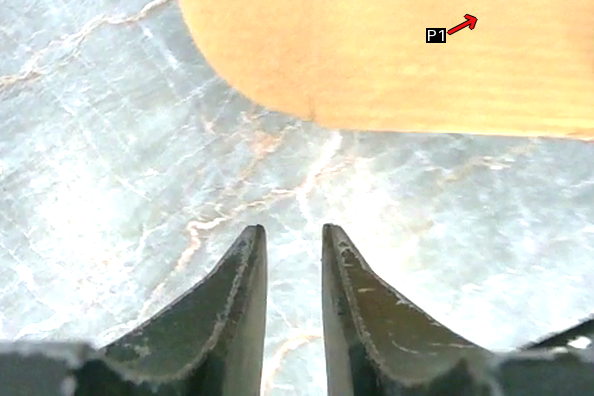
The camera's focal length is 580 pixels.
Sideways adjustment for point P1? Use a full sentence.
To line the gripper up with point P1, it needs to move 5.1 centimeters to the right.
